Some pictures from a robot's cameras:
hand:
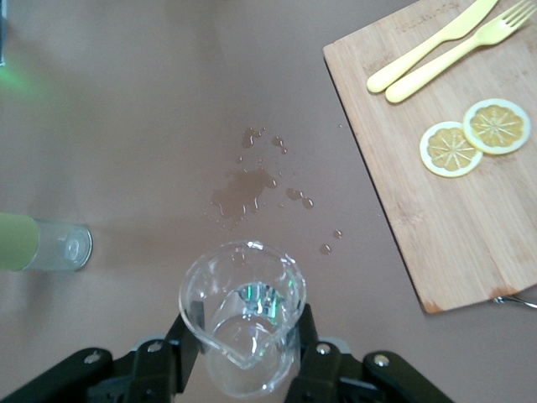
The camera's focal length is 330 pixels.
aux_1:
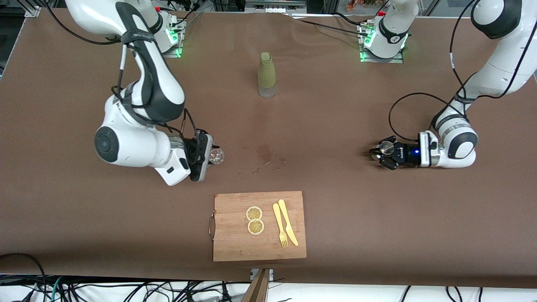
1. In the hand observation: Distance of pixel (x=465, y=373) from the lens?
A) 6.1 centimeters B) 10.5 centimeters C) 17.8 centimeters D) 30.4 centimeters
D
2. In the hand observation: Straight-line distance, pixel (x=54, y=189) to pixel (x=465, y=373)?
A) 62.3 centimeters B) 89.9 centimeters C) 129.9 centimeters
A
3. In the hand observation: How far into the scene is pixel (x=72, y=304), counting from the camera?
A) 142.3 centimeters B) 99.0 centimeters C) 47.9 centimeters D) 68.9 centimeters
C
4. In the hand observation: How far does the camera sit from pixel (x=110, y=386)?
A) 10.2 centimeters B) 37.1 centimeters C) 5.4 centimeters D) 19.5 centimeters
A
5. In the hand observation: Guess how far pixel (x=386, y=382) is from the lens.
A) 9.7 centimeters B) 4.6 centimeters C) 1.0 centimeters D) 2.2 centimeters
A
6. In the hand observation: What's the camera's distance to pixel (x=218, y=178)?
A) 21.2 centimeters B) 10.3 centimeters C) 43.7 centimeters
C
